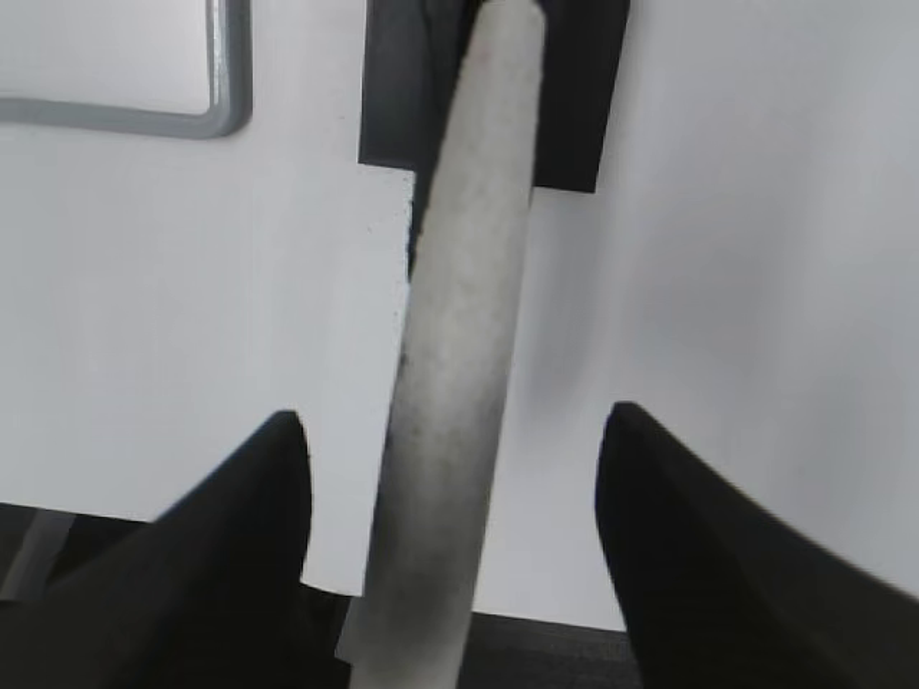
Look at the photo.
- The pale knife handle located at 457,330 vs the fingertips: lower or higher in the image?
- higher
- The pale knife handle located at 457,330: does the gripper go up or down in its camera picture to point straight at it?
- up
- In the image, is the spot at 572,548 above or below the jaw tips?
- below
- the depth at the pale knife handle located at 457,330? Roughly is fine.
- 10 centimeters
